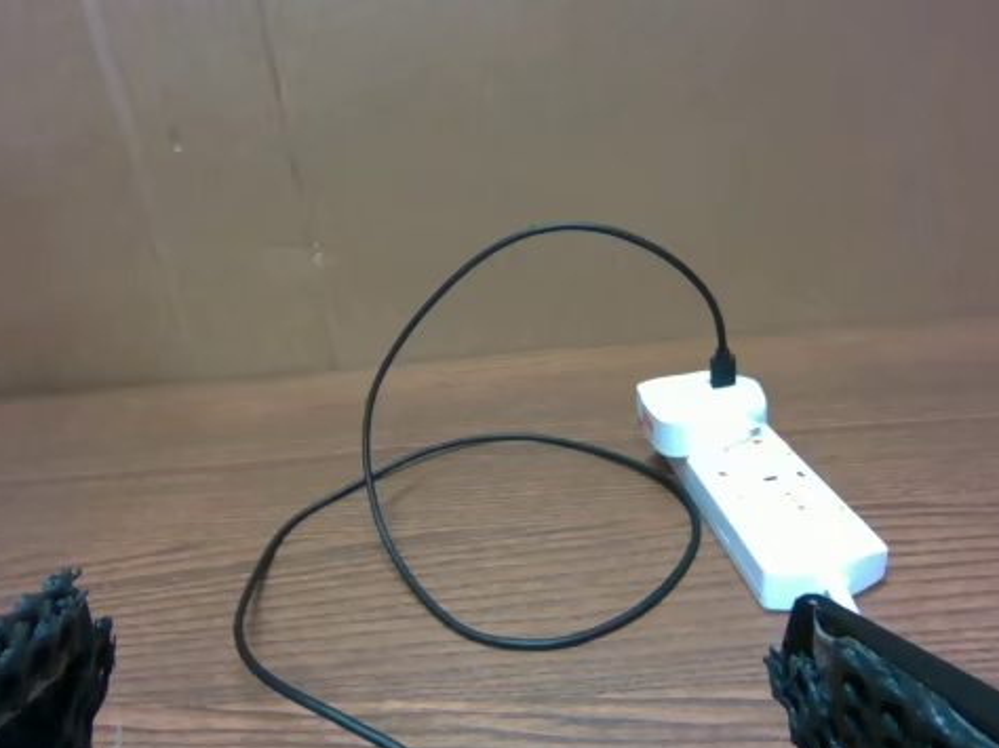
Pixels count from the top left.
Operator: In the left-right direction, how far is the charger at 804,546 from the fingers?
A: 16.5 cm right
B: 16.5 cm left
Robot: A
Operator: how far in front of the tool tip is the charger at 804,546, along the approach
A: 31.9 cm
B: 19.0 cm
Robot: B
